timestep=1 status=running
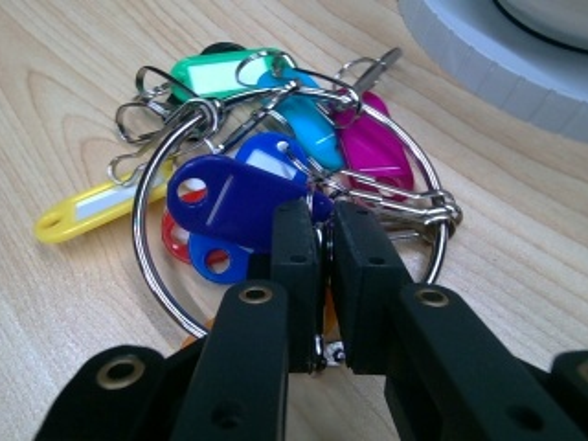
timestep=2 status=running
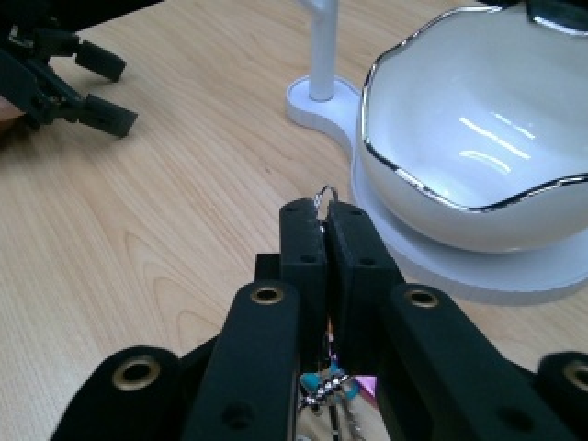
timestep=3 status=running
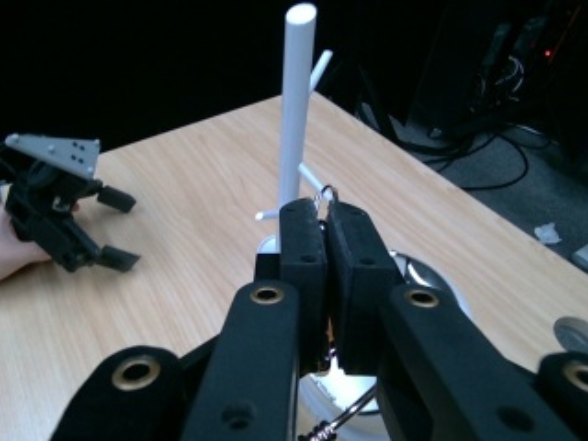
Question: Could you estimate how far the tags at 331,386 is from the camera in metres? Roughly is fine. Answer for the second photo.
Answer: Around 0.19m.

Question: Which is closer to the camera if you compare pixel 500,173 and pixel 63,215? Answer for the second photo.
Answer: Pixel 500,173.

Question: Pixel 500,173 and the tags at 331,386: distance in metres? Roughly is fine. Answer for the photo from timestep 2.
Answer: Around 0.16m.

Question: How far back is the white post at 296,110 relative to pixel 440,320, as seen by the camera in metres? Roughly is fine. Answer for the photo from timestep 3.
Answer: Around 0.23m.

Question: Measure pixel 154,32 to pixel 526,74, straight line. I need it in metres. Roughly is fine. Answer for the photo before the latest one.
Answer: Around 0.38m.

